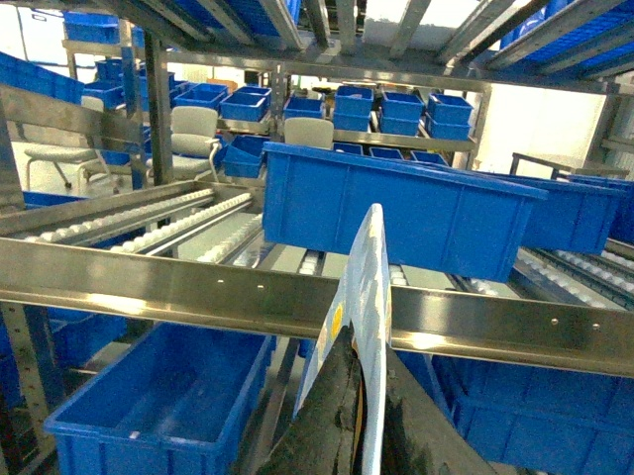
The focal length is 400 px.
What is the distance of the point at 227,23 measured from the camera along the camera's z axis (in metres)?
1.070

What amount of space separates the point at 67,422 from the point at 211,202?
2.781 ft

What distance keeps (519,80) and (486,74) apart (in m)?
0.103

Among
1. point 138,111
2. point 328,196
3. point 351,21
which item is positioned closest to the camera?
point 328,196

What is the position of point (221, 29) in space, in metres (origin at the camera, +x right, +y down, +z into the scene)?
(-0.313, -0.654, 1.199)

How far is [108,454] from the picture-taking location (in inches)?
30.09

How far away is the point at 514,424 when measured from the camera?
0.913m

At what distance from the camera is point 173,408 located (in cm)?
111.4

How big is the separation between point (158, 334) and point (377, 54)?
43.51 inches

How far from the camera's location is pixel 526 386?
887mm

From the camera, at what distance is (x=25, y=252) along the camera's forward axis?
58.5 centimetres

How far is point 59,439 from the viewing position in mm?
765

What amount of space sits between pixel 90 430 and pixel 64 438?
0.053 meters

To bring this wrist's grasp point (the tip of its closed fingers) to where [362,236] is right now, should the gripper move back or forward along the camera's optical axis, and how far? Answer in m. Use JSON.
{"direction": "forward", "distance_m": 0.033}

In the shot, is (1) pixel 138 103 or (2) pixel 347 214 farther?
(1) pixel 138 103

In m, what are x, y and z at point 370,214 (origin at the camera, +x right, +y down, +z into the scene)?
(0.016, -0.010, 0.136)

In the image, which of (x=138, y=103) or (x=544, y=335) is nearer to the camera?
(x=544, y=335)

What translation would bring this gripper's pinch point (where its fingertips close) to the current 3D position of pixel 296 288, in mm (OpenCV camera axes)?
(-49, 40, 466)

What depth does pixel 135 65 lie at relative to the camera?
1.204 m

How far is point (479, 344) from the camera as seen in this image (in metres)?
0.572

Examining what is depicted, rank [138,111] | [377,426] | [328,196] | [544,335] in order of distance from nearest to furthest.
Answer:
[377,426] → [544,335] → [328,196] → [138,111]

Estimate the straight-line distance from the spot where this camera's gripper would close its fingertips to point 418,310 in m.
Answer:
0.480

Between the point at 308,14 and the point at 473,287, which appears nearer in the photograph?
the point at 473,287

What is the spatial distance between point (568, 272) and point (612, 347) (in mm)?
430

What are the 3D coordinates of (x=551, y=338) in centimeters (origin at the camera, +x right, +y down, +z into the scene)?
(32.7, 13.7, 56.9)

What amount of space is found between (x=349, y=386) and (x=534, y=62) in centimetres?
141.3

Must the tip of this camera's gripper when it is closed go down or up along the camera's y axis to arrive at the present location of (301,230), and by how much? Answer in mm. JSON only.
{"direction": "up", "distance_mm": 48}
